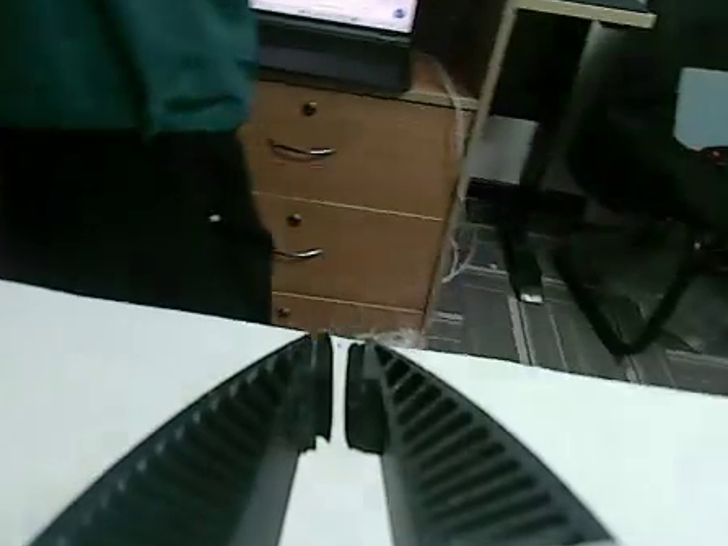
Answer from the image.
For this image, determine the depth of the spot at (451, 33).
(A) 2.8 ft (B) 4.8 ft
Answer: (B) 4.8 ft
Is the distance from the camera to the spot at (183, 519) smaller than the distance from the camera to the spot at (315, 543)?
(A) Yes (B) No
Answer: (A) Yes
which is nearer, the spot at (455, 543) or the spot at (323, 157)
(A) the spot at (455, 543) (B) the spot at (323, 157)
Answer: (A) the spot at (455, 543)
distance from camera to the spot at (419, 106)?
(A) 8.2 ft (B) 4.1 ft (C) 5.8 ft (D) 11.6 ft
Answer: (B) 4.1 ft
